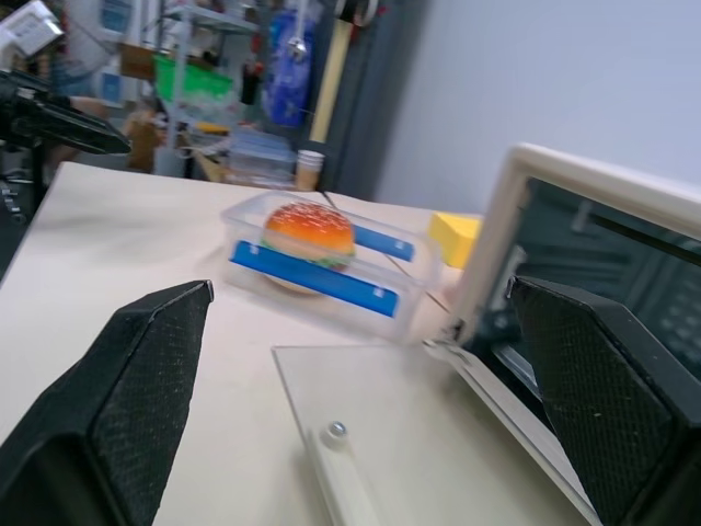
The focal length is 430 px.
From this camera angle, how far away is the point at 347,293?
14.49 inches

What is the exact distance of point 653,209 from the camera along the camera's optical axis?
21.6 cm

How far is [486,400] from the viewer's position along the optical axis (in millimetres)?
288

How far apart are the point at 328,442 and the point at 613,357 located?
0.225m

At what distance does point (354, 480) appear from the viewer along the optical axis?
0.243 m

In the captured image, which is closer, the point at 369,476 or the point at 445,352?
the point at 369,476

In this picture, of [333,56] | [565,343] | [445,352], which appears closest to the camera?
[565,343]

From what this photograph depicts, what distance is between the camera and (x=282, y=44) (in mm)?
1145

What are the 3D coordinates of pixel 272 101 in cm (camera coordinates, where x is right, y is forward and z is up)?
(-20.2, 119.7, 44.5)

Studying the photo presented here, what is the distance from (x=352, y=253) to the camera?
1.442 feet

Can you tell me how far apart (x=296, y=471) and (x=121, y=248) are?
0.977 ft

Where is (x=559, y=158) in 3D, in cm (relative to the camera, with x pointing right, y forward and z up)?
(13.0, 26.2, 6.3)

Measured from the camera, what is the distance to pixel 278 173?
118.1 centimetres

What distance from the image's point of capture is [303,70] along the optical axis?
1146 millimetres

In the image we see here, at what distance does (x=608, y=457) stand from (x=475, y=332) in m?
0.281

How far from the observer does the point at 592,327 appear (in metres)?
0.072

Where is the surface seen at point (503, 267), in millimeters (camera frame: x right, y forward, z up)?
(119, 325, -5)

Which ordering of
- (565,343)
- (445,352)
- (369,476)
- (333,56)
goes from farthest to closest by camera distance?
(333,56)
(445,352)
(369,476)
(565,343)

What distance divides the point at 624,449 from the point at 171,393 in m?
0.075

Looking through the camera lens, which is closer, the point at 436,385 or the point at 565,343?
the point at 565,343

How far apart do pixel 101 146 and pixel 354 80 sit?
735mm

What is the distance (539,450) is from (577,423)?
0.678 ft

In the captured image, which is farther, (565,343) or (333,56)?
(333,56)
